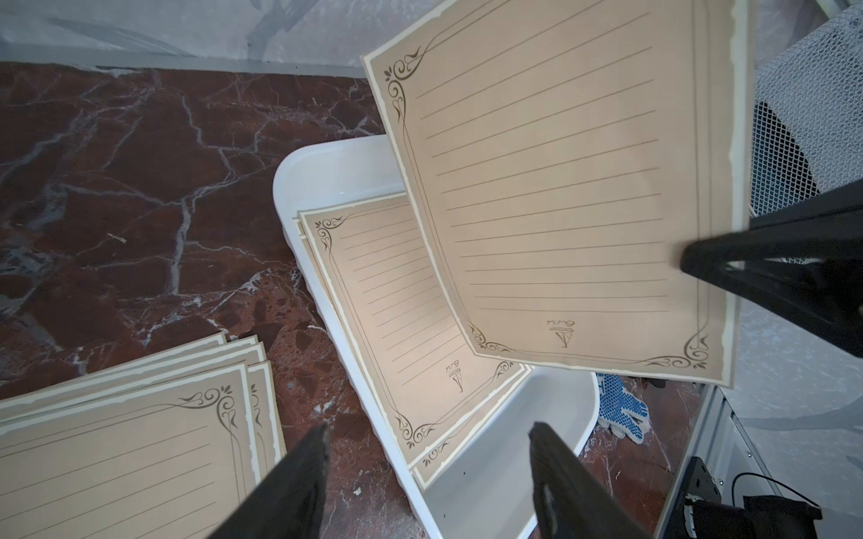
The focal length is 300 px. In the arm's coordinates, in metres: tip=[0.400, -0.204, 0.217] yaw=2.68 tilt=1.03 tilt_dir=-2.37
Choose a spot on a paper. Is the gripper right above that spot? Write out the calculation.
Paper: pixel (567, 117)
Where the gripper would land: (314, 434)
Offset right in the image ≈ 0.064 m
Offset up in the image ≈ 0.139 m
Image right, in the arm's axes = (cos(yaw), sin(yaw)) = (cos(2.68), sin(2.68)) = (-0.895, 0.445)
Image up, in the arm's axes = (-sin(yaw), cos(yaw)) = (-0.445, -0.895)
Move = offset right × image right + offset up × image up = 0.064 × (-0.895, 0.445) + 0.139 × (-0.445, -0.895) = (-0.119, -0.096) m
Target = tip + move = (0.400, -0.204) + (-0.119, -0.096) = (0.281, -0.300) m
Distance to move = √((-0.119)² + (-0.096)²) = 0.153 m
Lined up (within 0.02 m)? 0.153 ≥ 0.02, so no
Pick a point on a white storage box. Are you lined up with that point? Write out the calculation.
White storage box: pixel (478, 502)
Where the gripper would land: (314, 434)
Offset right in the image ≈ 0.154 m
Offset up in the image ≈ -0.054 m
Image right, in the arm's axes = (cos(yaw), sin(yaw)) = (cos(2.68), sin(2.68)) = (-0.895, 0.445)
Image up, in the arm's axes = (-sin(yaw), cos(yaw)) = (-0.445, -0.895)
Move = offset right × image right + offset up × image up = 0.154 × (-0.895, 0.445) + (-0.054) × (-0.445, -0.895) = (-0.114, 0.117) m
Target = tip + move = (0.400, -0.204) + (-0.114, 0.117) = (0.286, -0.087) m
Distance to move = √((-0.114)² + 0.117²) = 0.163 m
Lined up (within 0.02 m)? 0.163 ≥ 0.02, so no
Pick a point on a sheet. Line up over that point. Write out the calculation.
Sheet: pixel (139, 463)
Where the gripper would land: (314, 434)
Offset right in the image ≈ -0.108 m
Offset up in the image ≈ -0.016 m
Image right, in the arm's axes = (cos(yaw), sin(yaw)) = (cos(2.68), sin(2.68)) = (-0.895, 0.445)
Image up, in the arm's axes = (-sin(yaw), cos(yaw)) = (-0.445, -0.895)
Move = offset right × image right + offset up × image up = -0.108 × (-0.895, 0.445) + (-0.016) × (-0.445, -0.895) = (0.104, -0.034) m
Target = tip + move = (0.400, -0.204) + (0.104, -0.034) = (0.504, -0.238) m
Distance to move = √(0.104² + (-0.034)²) = 0.109 m
Lined up before the move (within 0.02 m)? 0.109 ≥ 0.02, so no
